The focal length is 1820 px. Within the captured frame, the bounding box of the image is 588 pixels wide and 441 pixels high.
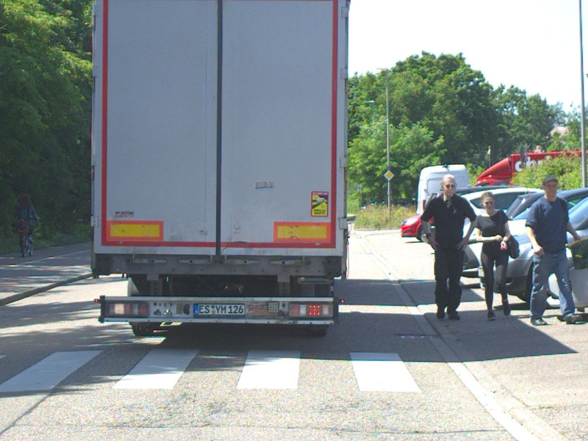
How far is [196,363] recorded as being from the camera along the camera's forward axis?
1705cm

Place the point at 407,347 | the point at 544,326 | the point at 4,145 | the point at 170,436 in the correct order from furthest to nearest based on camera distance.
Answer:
the point at 4,145, the point at 544,326, the point at 407,347, the point at 170,436

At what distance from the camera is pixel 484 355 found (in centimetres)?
1831

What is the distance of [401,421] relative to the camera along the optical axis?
1285 cm

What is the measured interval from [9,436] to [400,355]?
7.08m

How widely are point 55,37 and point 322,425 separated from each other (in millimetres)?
49832

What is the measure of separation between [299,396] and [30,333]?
8.29m

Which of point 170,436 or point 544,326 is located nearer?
point 170,436

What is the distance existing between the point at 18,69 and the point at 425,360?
33806 millimetres

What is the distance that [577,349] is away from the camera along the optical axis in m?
18.1

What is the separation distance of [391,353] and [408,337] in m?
2.31

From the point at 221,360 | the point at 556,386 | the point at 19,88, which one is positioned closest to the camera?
the point at 556,386

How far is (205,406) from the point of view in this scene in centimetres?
1350

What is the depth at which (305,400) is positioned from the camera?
14.0 m

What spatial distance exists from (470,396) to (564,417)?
1606mm

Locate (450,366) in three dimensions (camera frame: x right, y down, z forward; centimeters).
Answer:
(148, 136, 1715)

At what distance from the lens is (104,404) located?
13.6 meters

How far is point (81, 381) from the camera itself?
1543cm

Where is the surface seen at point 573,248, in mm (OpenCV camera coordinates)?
(3305, 325, 21564)

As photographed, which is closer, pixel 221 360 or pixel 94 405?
pixel 94 405

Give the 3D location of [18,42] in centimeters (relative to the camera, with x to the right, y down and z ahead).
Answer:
(-832, -536, 5500)

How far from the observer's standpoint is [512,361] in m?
17.4

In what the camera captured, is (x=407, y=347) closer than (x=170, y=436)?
No
